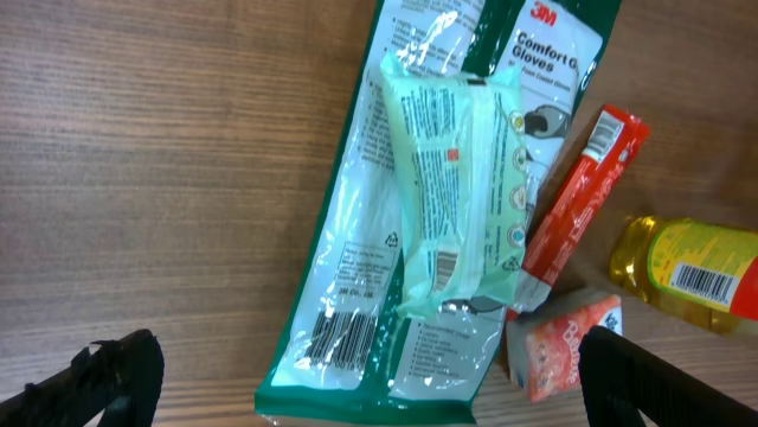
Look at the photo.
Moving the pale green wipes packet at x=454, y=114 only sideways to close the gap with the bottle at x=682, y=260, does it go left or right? right
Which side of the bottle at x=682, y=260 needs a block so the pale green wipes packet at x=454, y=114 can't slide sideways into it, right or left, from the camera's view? left
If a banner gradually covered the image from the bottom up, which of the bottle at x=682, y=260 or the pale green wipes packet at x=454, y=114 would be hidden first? the bottle
